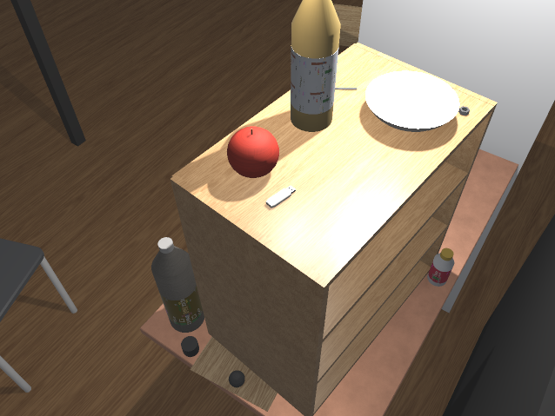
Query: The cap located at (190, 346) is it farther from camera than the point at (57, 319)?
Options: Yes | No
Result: No
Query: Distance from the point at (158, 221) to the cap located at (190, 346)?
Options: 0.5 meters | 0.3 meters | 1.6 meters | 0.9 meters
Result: 1.6 meters
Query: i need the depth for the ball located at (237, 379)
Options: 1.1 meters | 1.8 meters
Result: 1.1 meters
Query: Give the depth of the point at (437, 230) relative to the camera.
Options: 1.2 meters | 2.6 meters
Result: 1.2 meters
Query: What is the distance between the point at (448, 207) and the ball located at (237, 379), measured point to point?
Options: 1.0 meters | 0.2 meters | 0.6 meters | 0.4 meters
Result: 0.6 meters
